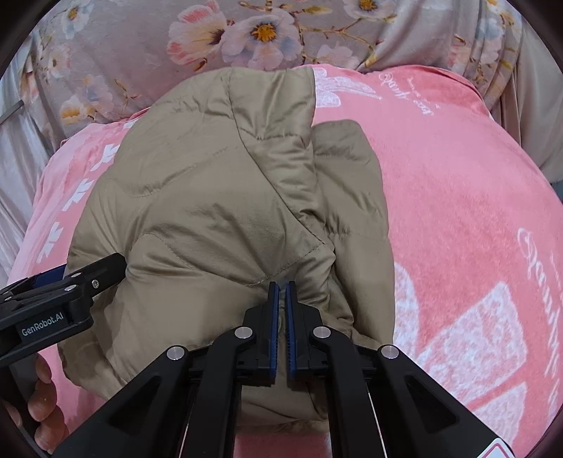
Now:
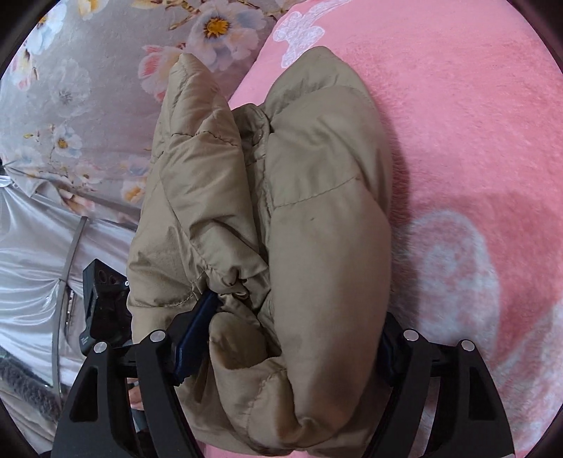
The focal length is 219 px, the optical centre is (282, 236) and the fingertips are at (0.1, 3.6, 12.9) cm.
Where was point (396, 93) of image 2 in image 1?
[383, 187]
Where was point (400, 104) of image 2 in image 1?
[384, 195]
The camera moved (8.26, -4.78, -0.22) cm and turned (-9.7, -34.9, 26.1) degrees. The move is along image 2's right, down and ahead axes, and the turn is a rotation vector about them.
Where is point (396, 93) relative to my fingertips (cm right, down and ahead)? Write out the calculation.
In image 1: (383, 187)
Lens distortion: too large to triangulate
Depth by eye ≈ 11.3 cm
Right of the camera ≈ 7.9 cm
Down from the camera ≈ -9.9 cm
Offset = (right, down, depth) - fingertips = (7.9, -9.9, 11.3) - (0.1, 3.6, 12.9) = (7.8, -13.5, -1.6) cm
Would the fingertips close on that exact spot? no
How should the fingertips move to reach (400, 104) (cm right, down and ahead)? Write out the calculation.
In image 1: (384, 195)
Lens distortion: too large to triangulate
Depth by eye ≈ 11.0 cm
Right of the camera ≈ 7.8 cm
Down from the camera ≈ -8.8 cm
Offset = (right, down, depth) - fingertips = (7.8, -8.8, 11.0) - (0.1, 3.6, 12.9) = (7.7, -12.4, -1.9) cm
Would the fingertips close on that exact spot? no
